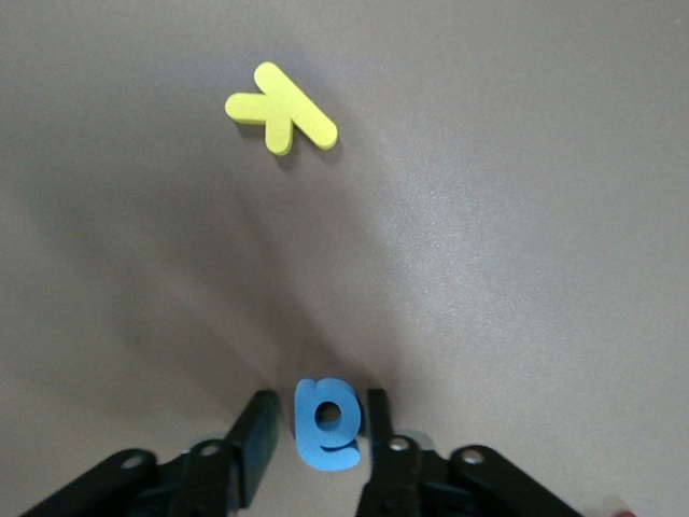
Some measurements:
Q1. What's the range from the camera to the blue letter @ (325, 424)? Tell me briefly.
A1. The blue letter @ (325, 424) has a depth from the camera of 15.3 centimeters.

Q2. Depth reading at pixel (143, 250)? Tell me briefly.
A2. In camera coordinates, pixel (143, 250) has a depth of 14.6 centimeters.

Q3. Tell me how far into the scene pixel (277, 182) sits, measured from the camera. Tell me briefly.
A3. Along the camera's viewing axis, pixel (277, 182) is 14.4 centimeters out.

